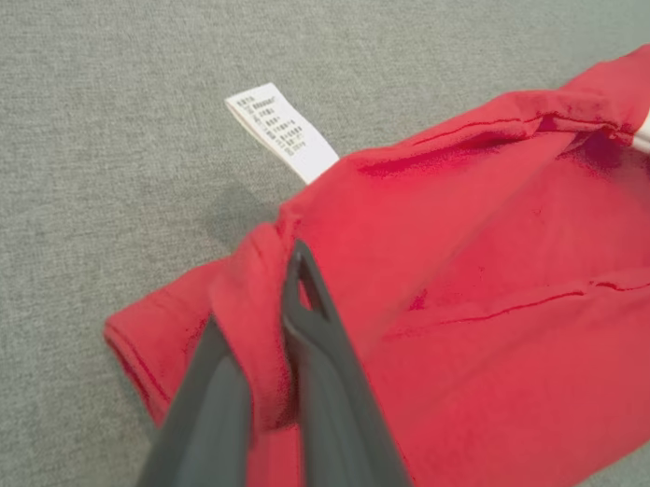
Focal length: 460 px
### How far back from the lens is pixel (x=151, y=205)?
Depth: 0.156 m.

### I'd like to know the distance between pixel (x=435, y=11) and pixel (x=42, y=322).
Close to 0.273 m.

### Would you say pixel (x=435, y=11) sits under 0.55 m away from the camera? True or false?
true

